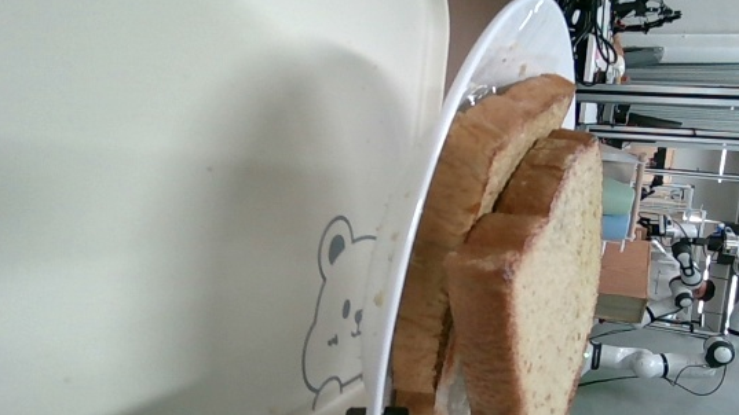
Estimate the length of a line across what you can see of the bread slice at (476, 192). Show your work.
Actual size ≈ 11.4 cm
Edge pixels: (393, 385), (525, 80)
Size in pixels = sqrt((525 - 393)^2 + (385 - 80)^2) = 332 px
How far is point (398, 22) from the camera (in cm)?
31.6
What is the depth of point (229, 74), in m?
0.194
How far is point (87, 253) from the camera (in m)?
0.151
